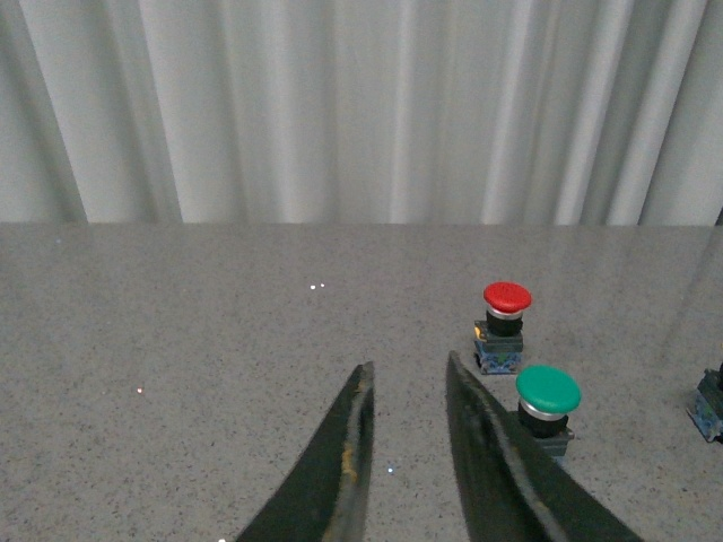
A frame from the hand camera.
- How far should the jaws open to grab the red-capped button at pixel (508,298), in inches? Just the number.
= 1.5
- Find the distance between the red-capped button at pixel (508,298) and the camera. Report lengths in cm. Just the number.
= 36.4
